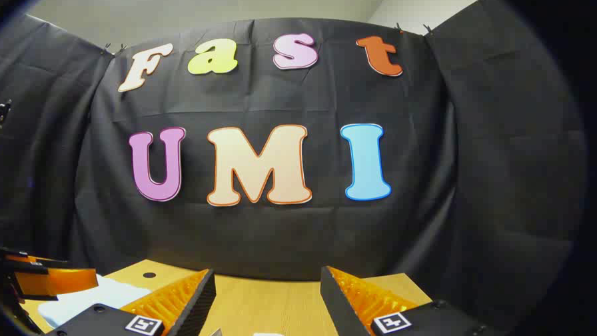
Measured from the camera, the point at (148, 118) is seventy-two centimetres away.
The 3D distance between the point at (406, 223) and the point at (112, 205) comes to one hundred twenty-four centimetres.
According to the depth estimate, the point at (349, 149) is seventy-seven centimetres from the camera.
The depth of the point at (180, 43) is eighty-four centimetres.
